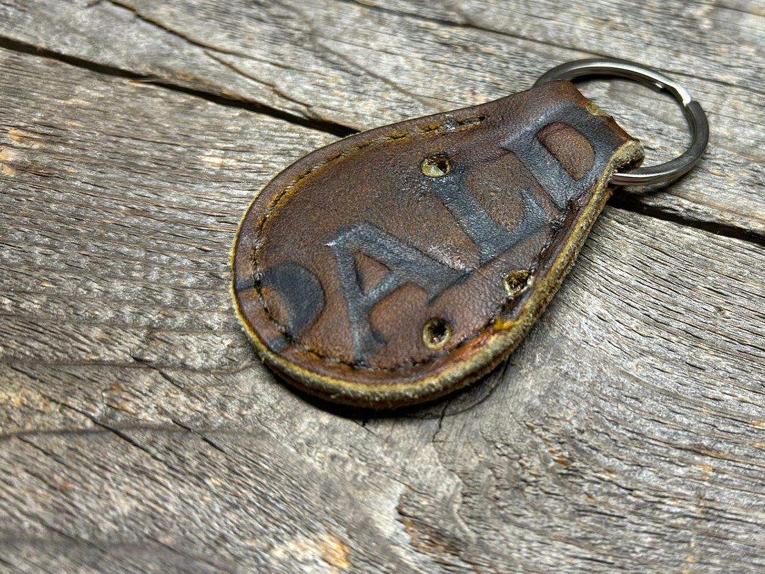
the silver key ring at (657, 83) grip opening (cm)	2.6
